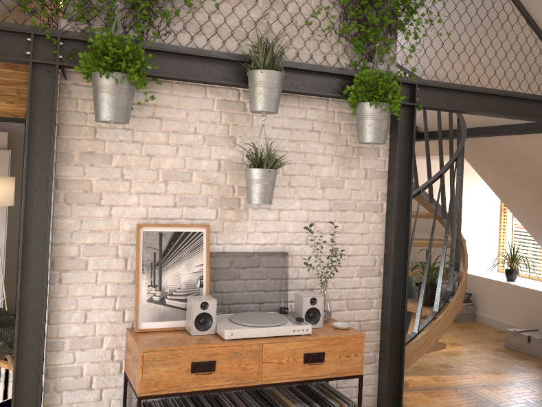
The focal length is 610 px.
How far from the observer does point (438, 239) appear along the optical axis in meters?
5.57

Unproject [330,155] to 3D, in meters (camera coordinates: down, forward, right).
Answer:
(-0.31, 3.86, 0.38)

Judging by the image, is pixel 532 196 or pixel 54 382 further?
pixel 532 196

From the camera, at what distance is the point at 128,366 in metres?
3.31

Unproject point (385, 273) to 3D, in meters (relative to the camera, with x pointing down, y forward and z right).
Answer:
(0.47, 4.03, 0.76)

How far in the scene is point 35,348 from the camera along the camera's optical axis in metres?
3.23

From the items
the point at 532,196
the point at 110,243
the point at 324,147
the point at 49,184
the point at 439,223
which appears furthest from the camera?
the point at 439,223

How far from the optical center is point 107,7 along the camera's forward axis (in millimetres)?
3164

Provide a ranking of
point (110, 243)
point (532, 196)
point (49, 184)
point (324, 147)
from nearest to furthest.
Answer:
1. point (49, 184)
2. point (110, 243)
3. point (324, 147)
4. point (532, 196)

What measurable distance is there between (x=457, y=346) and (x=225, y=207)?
4457 millimetres

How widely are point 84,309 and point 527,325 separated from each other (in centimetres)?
602

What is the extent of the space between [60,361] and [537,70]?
4.06 m

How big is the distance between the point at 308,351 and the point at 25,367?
1.47 m

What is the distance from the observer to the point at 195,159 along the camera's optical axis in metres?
3.53

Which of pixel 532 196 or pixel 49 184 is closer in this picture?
pixel 49 184

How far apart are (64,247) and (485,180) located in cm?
504

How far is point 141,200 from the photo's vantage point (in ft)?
11.2

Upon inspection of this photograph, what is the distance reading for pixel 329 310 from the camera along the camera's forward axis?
3.70m

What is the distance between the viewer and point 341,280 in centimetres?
393

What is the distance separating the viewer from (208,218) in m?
3.58

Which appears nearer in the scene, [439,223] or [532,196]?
[532,196]

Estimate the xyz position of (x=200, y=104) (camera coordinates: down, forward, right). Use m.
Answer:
(-0.58, 3.52, -0.41)

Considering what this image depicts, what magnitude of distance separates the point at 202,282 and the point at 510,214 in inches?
251
